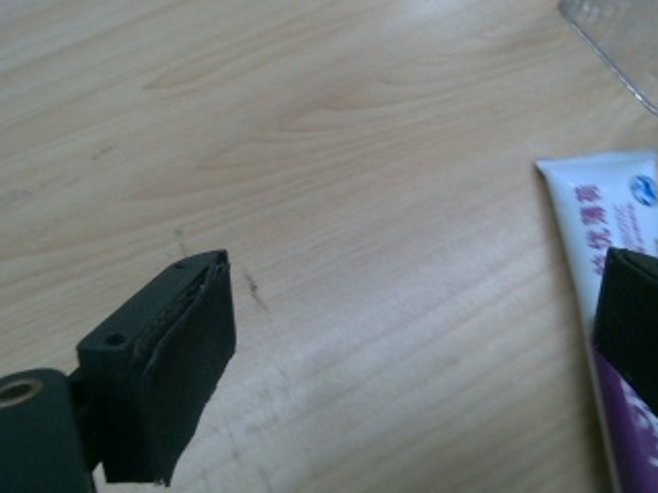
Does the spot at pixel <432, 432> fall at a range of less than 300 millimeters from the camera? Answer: yes
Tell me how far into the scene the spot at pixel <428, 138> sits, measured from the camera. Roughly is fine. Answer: about 196 millimeters
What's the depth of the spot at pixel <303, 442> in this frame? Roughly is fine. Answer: about 158 millimeters
